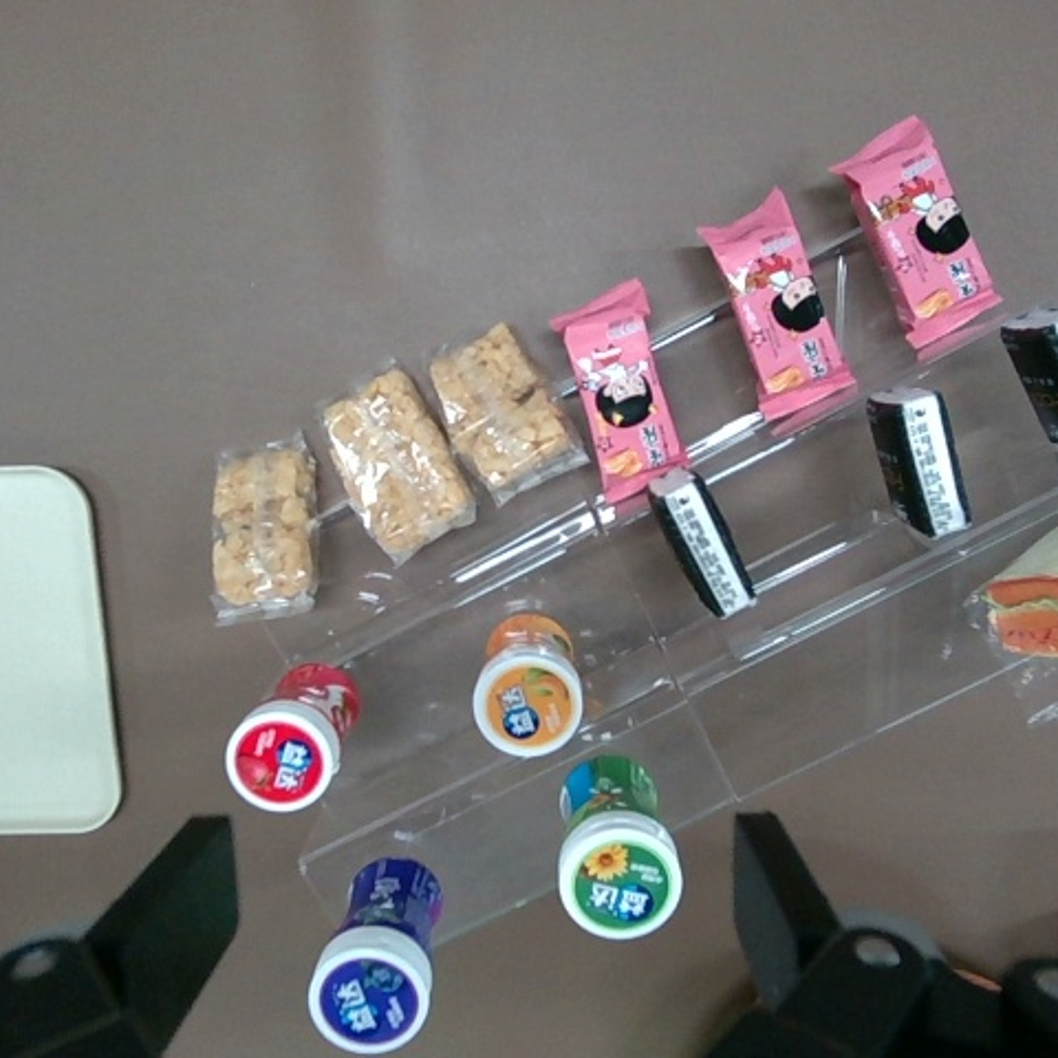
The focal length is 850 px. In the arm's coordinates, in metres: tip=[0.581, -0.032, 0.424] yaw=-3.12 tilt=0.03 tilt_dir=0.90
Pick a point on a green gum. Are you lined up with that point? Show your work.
Green gum: at (618, 871)
Spot straight below the gripper: (546, 512)
Gap right in the picture ~ 0.033 m
Gap up in the picture ~ -0.130 m
Picture right, in the arm's axes = (cos(yaw), sin(yaw)) = (cos(-3.12), sin(-3.12)) = (-1.000, -0.022)
Picture up, in the arm's axes = (-sin(yaw), cos(yaw)) = (0.022, -1.000)
Move = gap right * picture right + gap up * picture up = 0.033 * (-1.000, -0.022) + (-0.130) * (0.022, -1.000) = (-0.036, 0.129) m
New position = tip + move = (0.581, -0.032) + (-0.036, 0.129) = (0.545, 0.097) m
Length of the move = sqrt((-0.036)**2 + 0.129**2) = 0.134 m
Lined up (within 0.02 m)? 0.134 >= 0.02, so no
